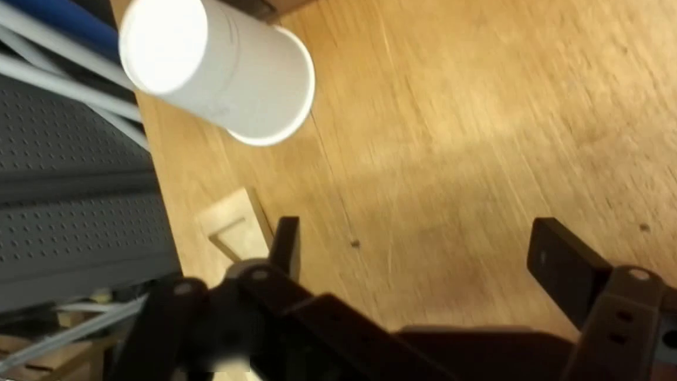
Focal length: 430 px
Prompt: How long is the white cup please? Round it. Use a full sentence.
Response: Taking its longest dimension, the white cup measures about 13 cm.

Prompt: The white cup less wide than 9 cm? Return a boolean.
Response: True

